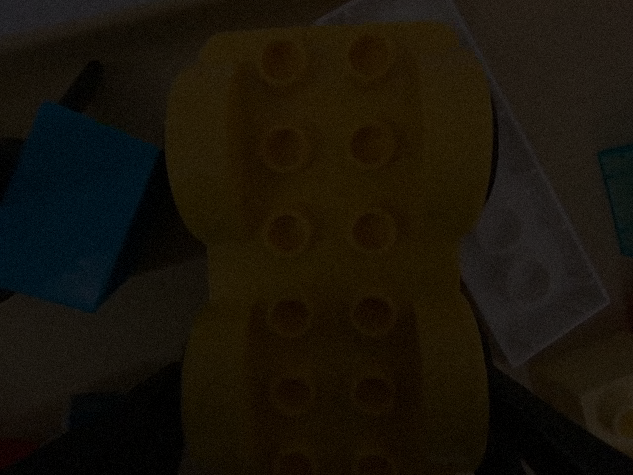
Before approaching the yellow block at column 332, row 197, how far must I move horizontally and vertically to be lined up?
1 mm right / 49 mm up.
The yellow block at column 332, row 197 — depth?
Approx. 71 mm.
